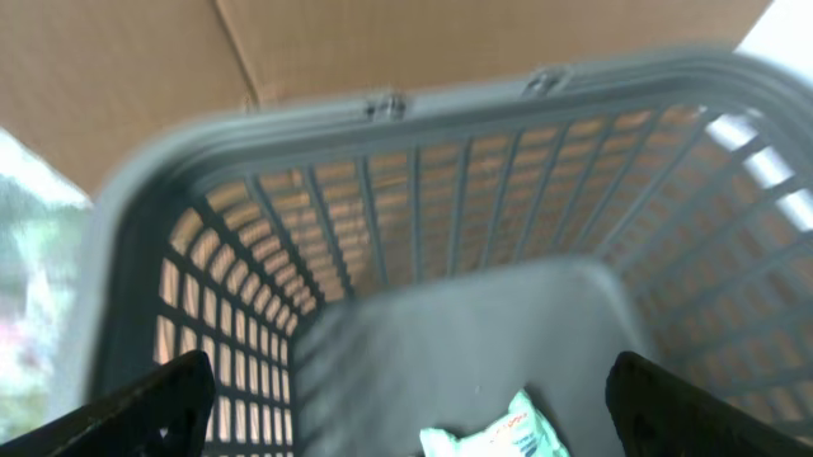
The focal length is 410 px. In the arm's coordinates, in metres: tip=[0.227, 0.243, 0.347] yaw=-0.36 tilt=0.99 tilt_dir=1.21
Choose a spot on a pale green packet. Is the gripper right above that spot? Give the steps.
Pale green packet: at (521, 437)
Going straight down, the gripper lands at: (402, 447)
Gap right in the image: about 0.100 m
Gap up in the image: about 0.007 m
Image right, in the arm's axes = (cos(yaw), sin(yaw)) = (cos(-0.36), sin(-0.36)) = (0.936, -0.352)
Image up, in the arm's axes = (-sin(yaw), cos(yaw)) = (0.352, 0.936)
Move = gap right * image right + gap up * image up = 0.100 * (0.936, -0.352) + 0.007 * (0.352, 0.936) = (0.096, -0.029) m
Goal = tip + move = (0.227, 0.243) + (0.096, -0.029) = (0.323, 0.214) m
Distance to move = sqrt(0.096^2 + (-0.029)^2) = 0.100 m
Lined up (within 0.02 m)? 0.100 >= 0.02, so no
